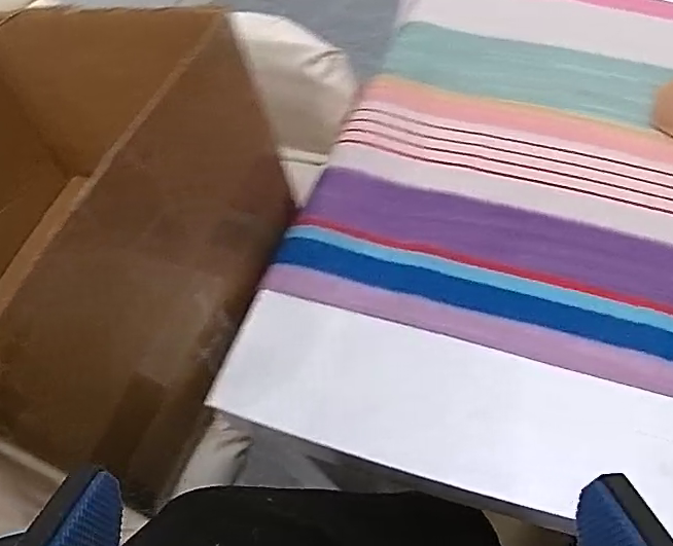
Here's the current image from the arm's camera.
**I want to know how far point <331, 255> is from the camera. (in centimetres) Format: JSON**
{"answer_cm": 45.3}

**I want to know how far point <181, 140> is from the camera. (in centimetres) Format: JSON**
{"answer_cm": 34.7}

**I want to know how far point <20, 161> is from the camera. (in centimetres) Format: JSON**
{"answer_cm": 57.2}

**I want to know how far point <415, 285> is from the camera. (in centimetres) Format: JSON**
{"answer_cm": 42.7}

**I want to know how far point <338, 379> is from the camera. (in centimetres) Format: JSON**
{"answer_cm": 40.3}

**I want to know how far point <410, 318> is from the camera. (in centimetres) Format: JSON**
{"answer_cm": 41.5}

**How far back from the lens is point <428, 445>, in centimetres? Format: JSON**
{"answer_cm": 36.8}

